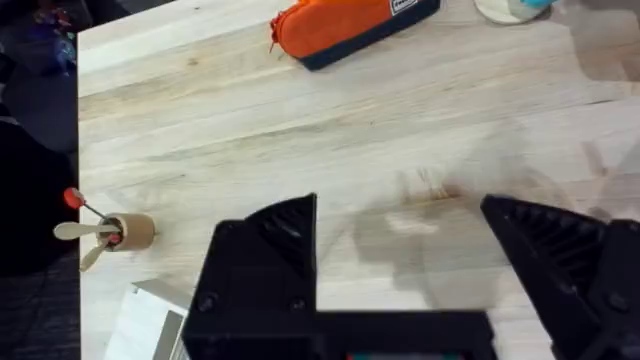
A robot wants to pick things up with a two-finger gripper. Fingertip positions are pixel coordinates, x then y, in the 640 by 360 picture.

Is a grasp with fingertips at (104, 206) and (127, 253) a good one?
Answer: Yes

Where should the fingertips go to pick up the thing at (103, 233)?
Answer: [[107, 207], [124, 254]]

